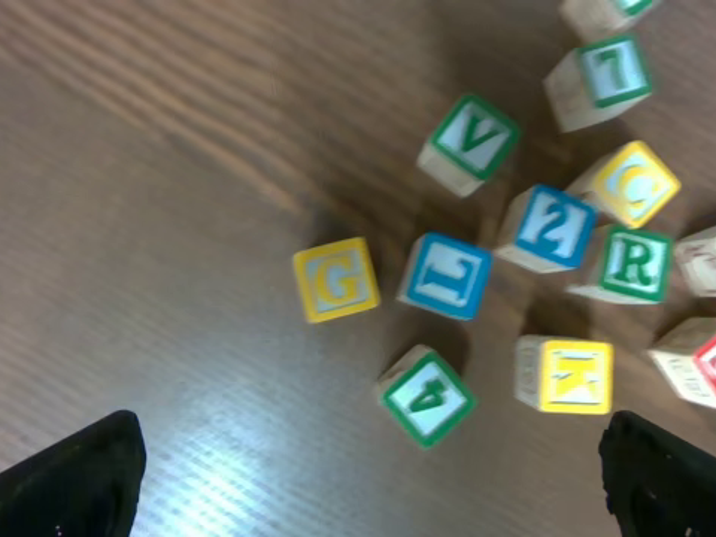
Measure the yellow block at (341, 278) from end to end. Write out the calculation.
Actual span ≈ 3.1 cm
Endpoints: (300, 289), (372, 271)
Span in pixels = √((372 - 300)² + (289 - 271)²) = 74 px
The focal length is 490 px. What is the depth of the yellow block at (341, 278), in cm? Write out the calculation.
Distance from the camera = focal length × actual span / span in pixels = 490 × 3.1 / 74 = 20.5 cm
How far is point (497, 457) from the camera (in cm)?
23.0
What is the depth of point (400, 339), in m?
0.231
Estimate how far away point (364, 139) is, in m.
0.236
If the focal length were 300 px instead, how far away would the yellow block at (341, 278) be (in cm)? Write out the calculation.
Distance from the camera = focal length × actual span / span in pixels = 300 × 3.1 / 74 = 12.6 cm
